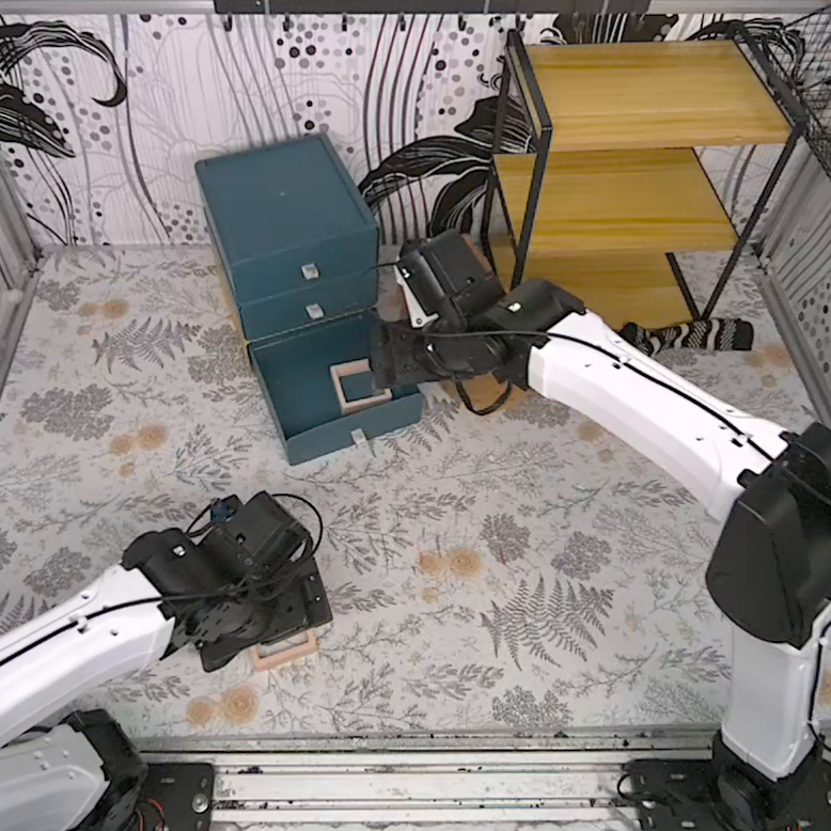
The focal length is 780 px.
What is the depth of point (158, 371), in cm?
109.2
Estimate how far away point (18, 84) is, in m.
1.049
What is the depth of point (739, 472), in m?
0.496
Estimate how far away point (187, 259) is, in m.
1.236
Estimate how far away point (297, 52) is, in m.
1.023
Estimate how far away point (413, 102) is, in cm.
108.7
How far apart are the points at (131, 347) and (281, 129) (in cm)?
37.8
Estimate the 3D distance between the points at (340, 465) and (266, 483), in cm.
9.6
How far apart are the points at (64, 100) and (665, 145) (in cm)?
85.5
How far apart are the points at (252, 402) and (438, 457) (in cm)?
26.1
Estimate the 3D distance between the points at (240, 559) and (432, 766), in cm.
33.9
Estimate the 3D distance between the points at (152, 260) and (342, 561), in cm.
58.5
